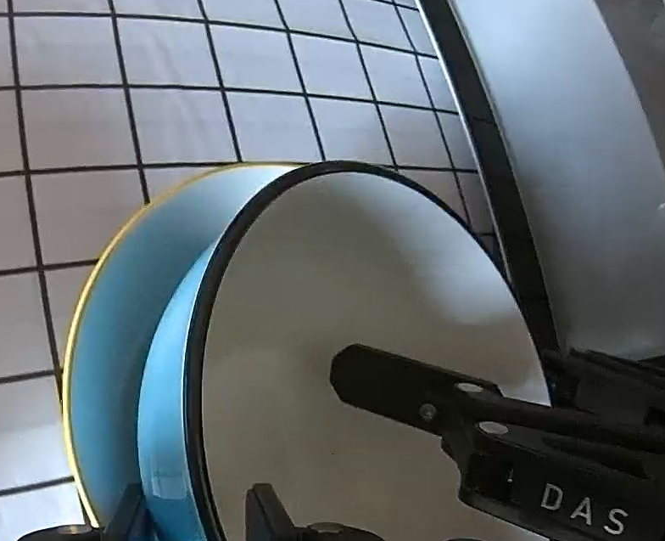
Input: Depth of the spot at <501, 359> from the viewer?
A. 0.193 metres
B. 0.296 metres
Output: A. 0.193 metres
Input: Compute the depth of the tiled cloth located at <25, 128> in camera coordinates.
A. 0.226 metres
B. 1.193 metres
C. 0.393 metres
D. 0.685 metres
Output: A. 0.226 metres
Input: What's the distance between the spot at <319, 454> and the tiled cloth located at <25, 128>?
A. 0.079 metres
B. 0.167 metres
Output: B. 0.167 metres
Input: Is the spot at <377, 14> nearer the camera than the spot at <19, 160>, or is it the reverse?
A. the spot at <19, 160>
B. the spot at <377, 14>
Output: A. the spot at <19, 160>
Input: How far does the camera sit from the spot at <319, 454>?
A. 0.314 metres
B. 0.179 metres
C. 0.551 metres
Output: B. 0.179 metres
